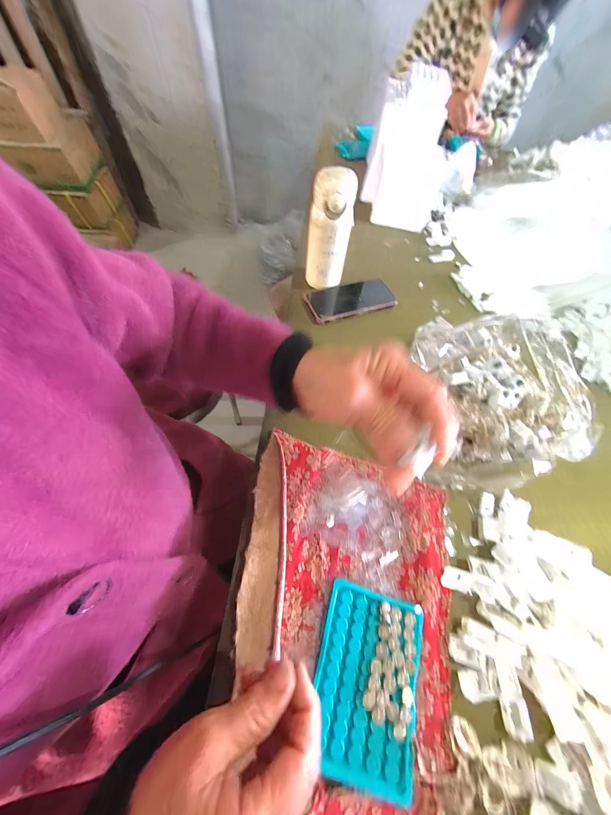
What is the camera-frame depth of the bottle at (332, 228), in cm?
44.0
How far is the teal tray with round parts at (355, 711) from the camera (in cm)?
24.3
